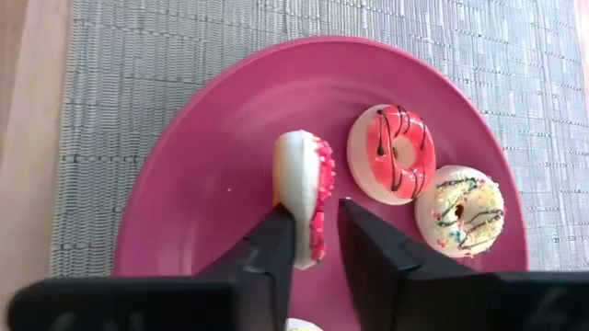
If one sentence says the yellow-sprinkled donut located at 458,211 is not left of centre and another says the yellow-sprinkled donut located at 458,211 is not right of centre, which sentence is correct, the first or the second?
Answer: the first
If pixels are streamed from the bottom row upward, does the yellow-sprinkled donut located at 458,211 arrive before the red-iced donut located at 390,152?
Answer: yes
